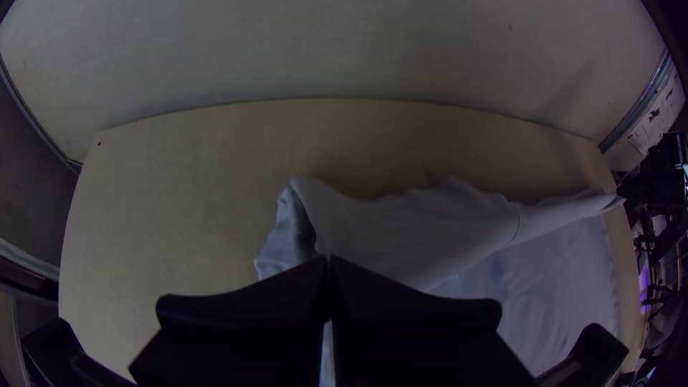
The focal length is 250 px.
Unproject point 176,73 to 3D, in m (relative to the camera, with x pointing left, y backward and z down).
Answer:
(0.187, -0.235, -0.152)

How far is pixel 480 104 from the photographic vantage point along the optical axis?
0.330 metres

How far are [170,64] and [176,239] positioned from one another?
207 millimetres

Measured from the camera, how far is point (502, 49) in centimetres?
23.7

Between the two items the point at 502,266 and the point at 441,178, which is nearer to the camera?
the point at 502,266

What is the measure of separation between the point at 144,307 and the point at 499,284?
0.347 m

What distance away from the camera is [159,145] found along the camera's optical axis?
246 millimetres

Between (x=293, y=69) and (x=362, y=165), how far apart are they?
5.64 inches

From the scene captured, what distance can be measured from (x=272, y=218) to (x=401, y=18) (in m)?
0.256

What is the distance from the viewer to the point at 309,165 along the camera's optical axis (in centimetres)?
24.8

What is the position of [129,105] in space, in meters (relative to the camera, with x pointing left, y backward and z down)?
(0.284, -0.250, -0.130)

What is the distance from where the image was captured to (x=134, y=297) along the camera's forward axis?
16.5 cm

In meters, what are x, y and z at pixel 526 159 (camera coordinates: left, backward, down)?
(-0.332, -0.315, -0.062)

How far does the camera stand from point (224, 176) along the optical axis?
0.233 meters

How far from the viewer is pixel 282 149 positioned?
0.255m

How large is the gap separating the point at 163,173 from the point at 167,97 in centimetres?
11.7

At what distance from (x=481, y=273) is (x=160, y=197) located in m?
0.335

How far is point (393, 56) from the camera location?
0.262 meters

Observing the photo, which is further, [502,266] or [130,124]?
[130,124]

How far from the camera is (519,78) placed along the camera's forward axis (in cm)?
27.7
